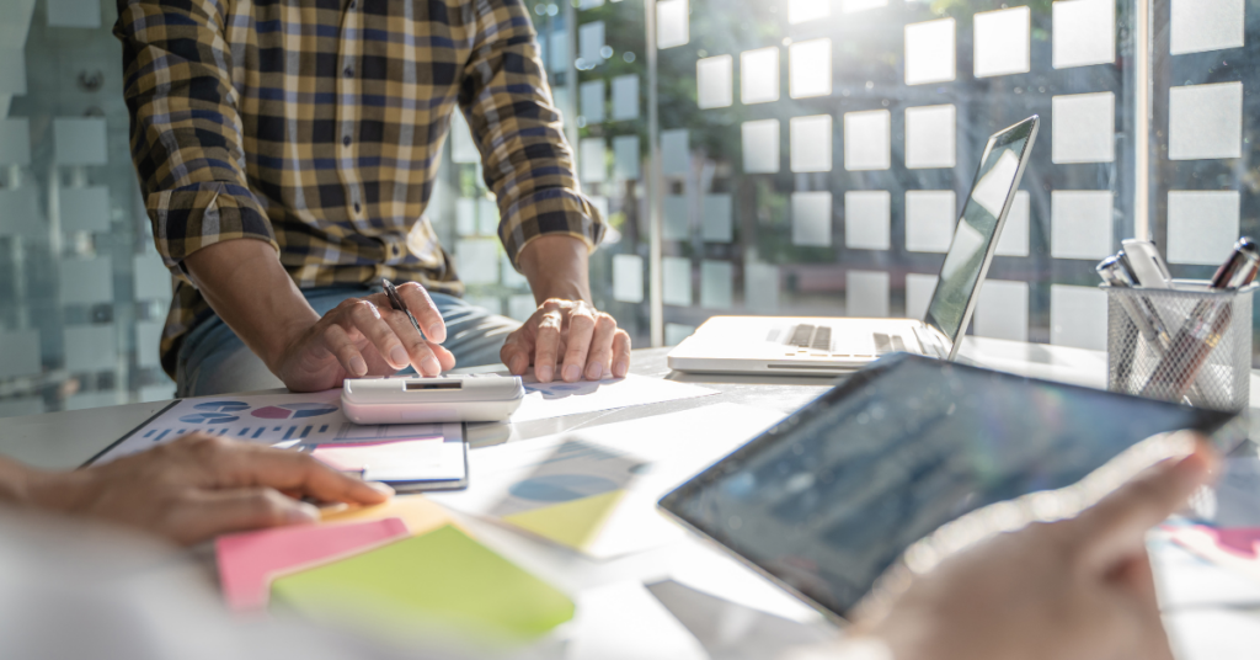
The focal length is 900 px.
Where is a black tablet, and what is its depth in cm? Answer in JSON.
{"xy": [907, 464], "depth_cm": 33.2}
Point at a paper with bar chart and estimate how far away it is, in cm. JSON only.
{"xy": [272, 422], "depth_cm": 57.0}
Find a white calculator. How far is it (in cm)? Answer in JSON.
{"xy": [432, 399], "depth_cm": 55.0}
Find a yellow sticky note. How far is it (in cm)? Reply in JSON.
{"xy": [430, 591], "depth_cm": 30.7}
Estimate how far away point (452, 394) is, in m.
0.553
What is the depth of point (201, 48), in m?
0.855
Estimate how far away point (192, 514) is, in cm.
36.4
